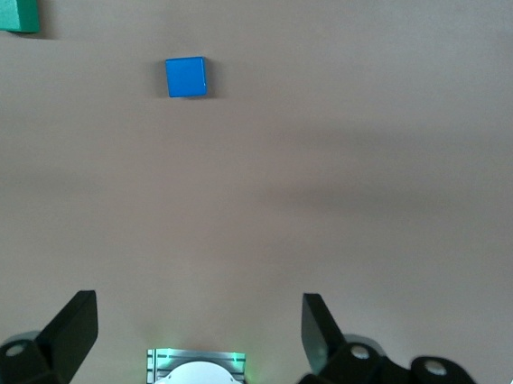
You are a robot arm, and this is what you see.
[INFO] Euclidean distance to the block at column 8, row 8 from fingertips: 449 millimeters
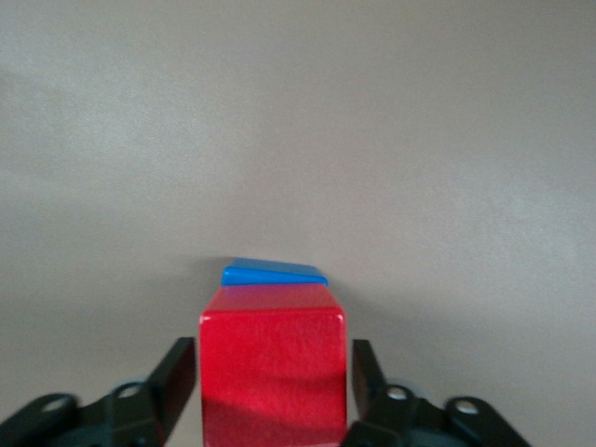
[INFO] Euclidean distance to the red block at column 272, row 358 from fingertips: 44 millimeters
